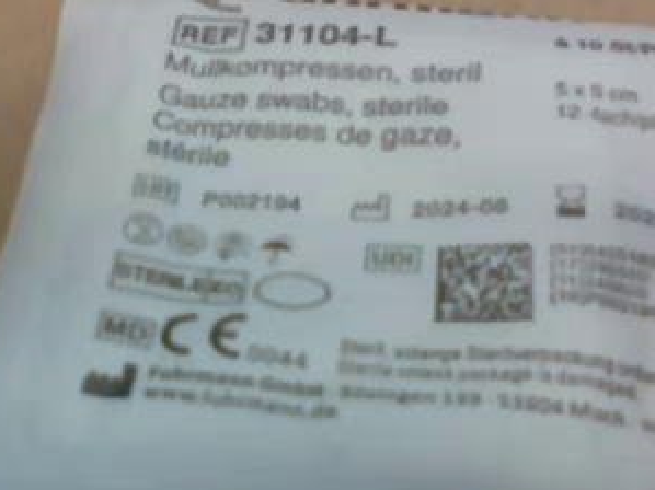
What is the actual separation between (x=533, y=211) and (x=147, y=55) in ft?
0.13

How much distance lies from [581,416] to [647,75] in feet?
0.13

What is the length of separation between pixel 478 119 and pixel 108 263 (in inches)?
1.44

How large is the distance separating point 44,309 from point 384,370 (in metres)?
0.03

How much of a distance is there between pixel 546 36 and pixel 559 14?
0.125 ft

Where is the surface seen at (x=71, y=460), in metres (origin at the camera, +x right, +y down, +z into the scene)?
(-0.020, 0.017, 0.103)

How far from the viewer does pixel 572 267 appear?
4.55 inches

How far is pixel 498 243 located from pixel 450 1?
6.1cm

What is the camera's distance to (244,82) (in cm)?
12.6

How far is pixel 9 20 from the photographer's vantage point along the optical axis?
16.6 cm

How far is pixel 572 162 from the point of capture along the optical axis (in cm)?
12.3

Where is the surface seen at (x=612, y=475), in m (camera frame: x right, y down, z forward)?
(0.021, 0.018, 0.104)

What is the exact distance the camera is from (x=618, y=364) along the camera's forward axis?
0.361ft

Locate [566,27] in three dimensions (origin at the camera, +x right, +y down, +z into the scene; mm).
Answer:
(23, -21, 134)

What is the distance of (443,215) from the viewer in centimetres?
11.9

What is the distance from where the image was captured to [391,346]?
110mm

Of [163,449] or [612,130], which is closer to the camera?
[163,449]

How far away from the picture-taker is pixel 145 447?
103mm

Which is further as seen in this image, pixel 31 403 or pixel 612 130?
pixel 612 130

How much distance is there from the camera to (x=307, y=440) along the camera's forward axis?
0.10m
